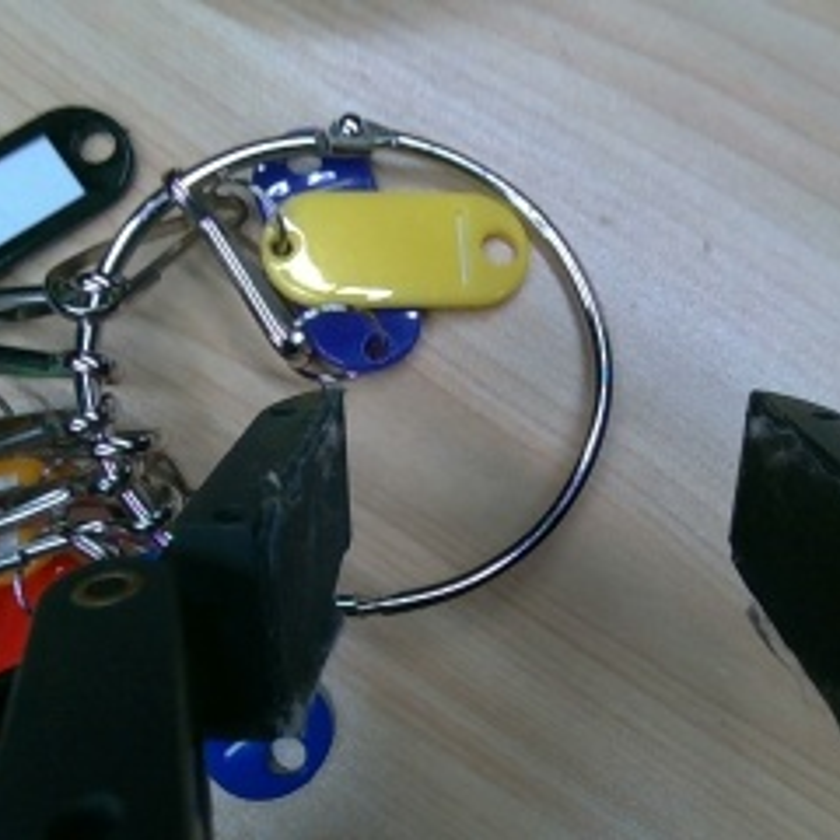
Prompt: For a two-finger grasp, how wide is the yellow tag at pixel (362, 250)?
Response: I'd estimate 2.0cm.

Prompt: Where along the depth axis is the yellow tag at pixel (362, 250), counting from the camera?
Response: Maybe 13.4cm.

